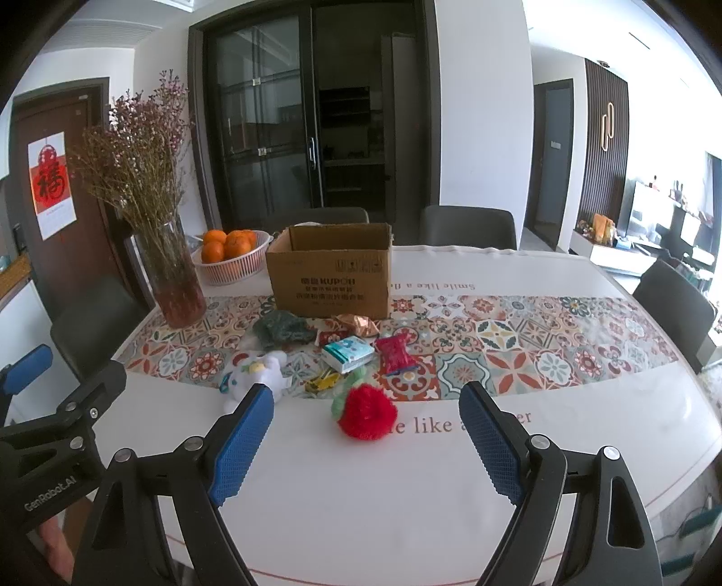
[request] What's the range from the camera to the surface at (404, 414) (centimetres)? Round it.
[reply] Around 38 centimetres
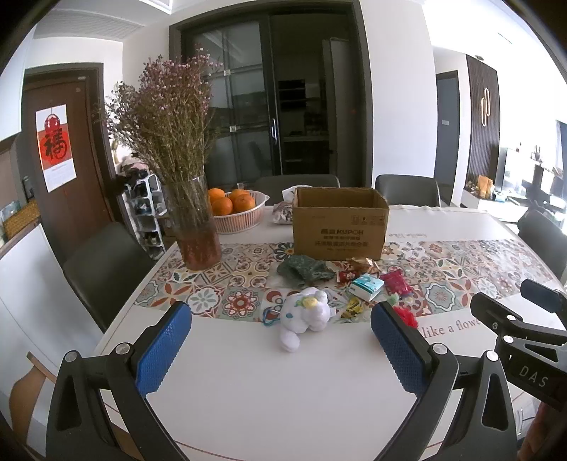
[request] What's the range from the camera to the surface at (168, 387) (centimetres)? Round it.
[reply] Around 28 centimetres
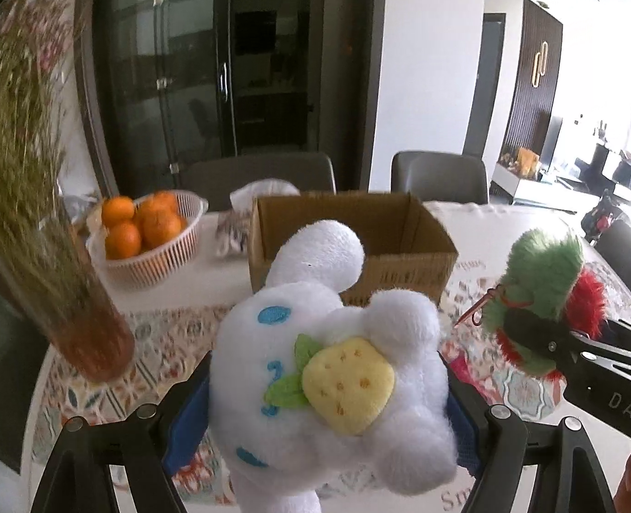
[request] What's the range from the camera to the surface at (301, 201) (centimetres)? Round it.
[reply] Around 39 centimetres
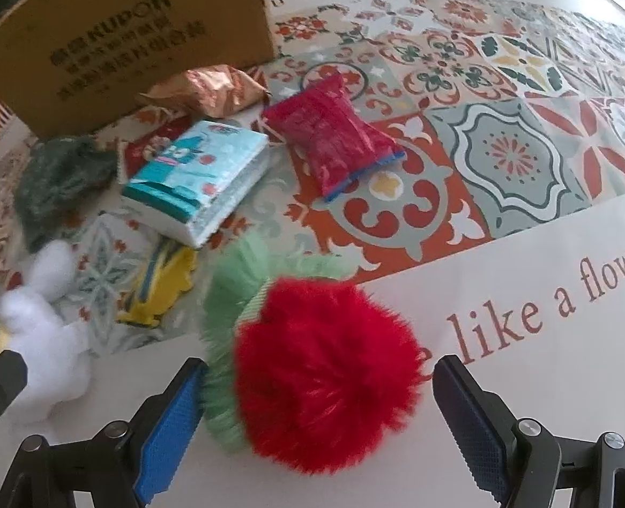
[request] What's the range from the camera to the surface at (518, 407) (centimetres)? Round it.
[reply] Around 13 centimetres
